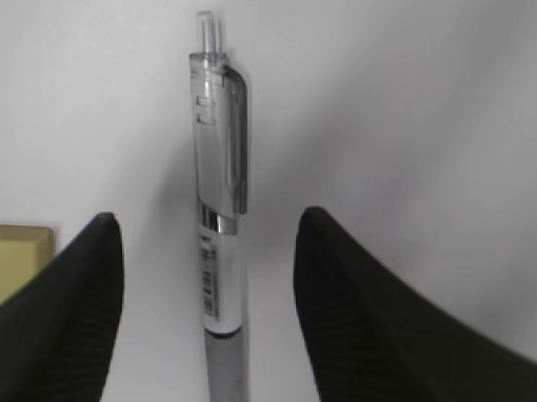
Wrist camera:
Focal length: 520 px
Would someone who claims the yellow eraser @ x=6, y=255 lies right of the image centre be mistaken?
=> yes
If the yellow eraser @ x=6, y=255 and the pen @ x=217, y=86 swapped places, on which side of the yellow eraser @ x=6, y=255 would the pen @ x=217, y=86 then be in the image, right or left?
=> left
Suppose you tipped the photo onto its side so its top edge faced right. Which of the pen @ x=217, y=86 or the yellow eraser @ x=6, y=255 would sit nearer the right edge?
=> the pen
